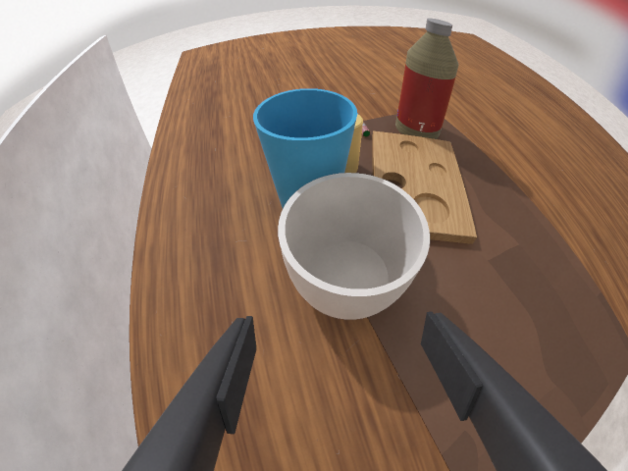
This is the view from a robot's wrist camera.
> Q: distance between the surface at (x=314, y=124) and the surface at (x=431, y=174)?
about 14.0cm
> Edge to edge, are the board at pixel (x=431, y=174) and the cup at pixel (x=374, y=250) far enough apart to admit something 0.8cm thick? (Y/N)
Y
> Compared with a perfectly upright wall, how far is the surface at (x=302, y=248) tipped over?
about 15 deg
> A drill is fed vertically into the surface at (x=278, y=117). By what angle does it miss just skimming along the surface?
about 7 deg
